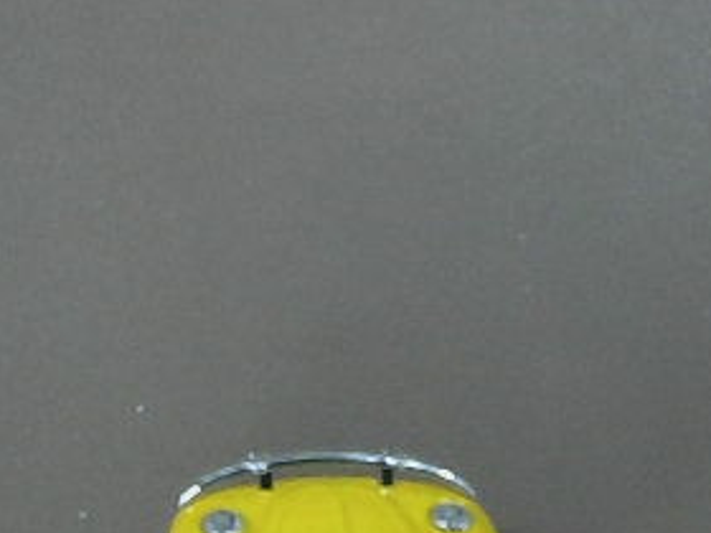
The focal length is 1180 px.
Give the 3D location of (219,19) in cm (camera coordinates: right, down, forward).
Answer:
(-2.6, -4.8, 22.2)

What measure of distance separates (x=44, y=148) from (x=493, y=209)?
83 mm

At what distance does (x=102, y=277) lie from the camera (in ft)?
0.676

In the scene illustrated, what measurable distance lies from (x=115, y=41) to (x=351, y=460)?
89mm

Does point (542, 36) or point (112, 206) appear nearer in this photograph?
point (112, 206)

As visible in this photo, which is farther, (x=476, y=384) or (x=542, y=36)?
(x=542, y=36)

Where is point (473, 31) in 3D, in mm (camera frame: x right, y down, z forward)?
(23, -46, 230)

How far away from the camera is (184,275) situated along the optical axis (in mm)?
208

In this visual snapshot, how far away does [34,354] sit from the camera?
0.201 m

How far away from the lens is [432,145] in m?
0.222

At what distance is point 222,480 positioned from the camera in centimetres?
20.0

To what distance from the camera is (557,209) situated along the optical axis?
0.728 feet

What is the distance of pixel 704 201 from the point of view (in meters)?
0.227

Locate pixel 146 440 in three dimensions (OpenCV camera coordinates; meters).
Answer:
(-0.036, 0.029, 0.200)

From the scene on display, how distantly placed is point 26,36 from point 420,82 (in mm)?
75

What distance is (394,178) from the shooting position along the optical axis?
0.219 metres

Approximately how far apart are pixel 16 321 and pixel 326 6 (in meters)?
0.084

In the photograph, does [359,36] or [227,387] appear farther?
[359,36]

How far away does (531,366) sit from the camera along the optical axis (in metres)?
0.213

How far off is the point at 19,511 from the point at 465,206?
0.095m

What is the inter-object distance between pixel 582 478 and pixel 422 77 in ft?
0.258
